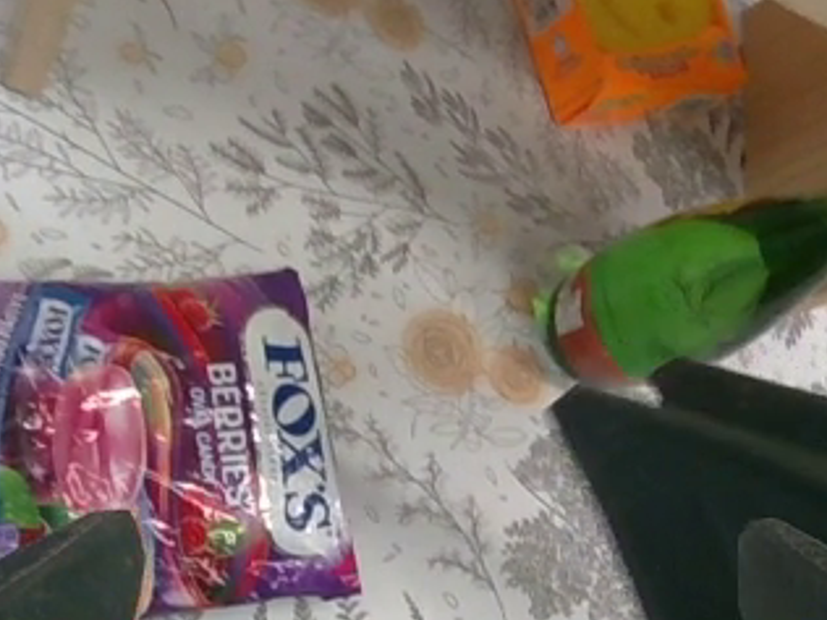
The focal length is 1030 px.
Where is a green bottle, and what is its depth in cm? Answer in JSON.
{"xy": [694, 283], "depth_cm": 41.1}
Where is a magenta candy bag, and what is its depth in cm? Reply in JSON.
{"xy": [61, 401], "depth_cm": 34.6}
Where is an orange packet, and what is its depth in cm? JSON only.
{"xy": [626, 17], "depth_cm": 50.6}
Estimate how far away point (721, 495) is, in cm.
21.1
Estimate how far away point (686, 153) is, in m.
0.566
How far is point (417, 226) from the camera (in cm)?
46.9
